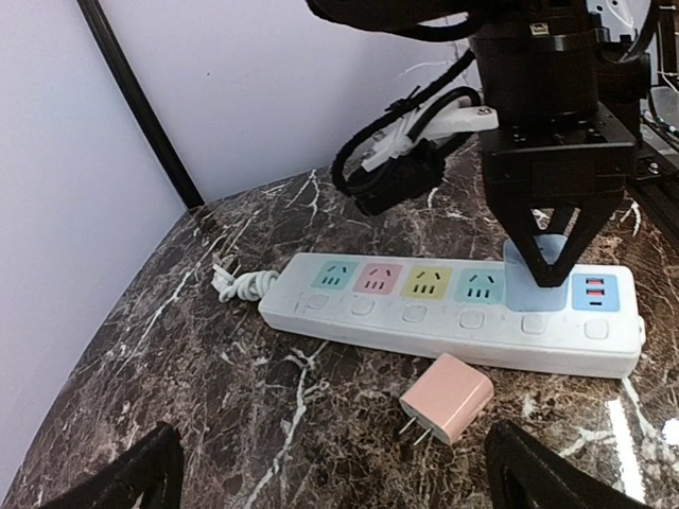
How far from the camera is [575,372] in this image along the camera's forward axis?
184 mm

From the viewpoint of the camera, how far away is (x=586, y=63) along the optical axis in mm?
106

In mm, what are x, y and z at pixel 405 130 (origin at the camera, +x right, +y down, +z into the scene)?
(34, -57, 157)

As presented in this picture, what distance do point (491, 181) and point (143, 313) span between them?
0.464 meters

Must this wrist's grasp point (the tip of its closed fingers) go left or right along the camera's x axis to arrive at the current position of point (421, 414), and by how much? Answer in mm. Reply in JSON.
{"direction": "right", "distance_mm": 49}

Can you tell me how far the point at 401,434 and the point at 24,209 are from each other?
0.564m

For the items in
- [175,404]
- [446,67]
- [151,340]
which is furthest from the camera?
[446,67]

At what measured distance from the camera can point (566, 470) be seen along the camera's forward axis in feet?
0.198

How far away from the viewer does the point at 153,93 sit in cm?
64.4

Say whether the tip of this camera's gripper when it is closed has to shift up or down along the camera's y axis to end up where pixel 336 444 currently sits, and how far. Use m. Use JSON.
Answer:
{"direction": "down", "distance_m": 0.072}

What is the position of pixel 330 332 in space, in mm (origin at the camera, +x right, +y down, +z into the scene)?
(0, 60, 282)

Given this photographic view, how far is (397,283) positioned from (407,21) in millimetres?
217

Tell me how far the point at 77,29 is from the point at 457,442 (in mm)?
852

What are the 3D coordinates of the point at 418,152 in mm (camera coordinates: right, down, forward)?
(44, -52, 173)

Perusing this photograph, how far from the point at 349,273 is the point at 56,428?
1.308 feet

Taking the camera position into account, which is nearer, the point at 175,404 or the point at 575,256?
the point at 575,256

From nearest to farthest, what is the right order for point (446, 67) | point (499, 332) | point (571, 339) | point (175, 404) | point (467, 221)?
point (571, 339), point (499, 332), point (175, 404), point (467, 221), point (446, 67)

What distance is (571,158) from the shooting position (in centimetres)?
11.2

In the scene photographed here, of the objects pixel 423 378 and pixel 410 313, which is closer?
pixel 423 378

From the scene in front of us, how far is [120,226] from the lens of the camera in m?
0.586

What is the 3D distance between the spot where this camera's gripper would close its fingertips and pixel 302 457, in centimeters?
15.4

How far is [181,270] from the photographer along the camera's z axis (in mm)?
501

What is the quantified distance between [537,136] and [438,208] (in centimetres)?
27.1

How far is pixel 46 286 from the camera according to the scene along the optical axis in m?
0.424

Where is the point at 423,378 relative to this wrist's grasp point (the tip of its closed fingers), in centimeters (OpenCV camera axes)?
(5.4, 2.1, 11.7)

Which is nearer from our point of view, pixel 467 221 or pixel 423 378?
pixel 423 378

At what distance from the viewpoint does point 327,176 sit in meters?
0.573
